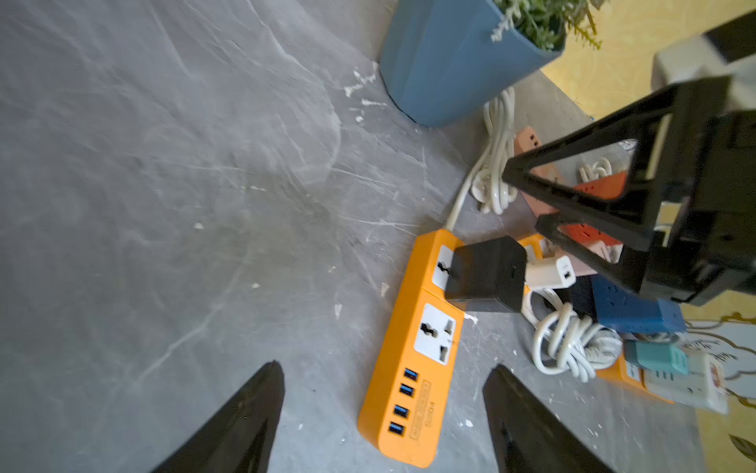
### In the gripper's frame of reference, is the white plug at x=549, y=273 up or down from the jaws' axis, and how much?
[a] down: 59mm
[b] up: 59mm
a

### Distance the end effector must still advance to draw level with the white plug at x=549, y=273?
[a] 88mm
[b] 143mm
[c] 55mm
b

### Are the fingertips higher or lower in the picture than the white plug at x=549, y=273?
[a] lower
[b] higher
a

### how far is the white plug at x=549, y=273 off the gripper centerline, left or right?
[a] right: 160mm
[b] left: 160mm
a

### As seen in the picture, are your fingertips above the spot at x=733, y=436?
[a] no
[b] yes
b

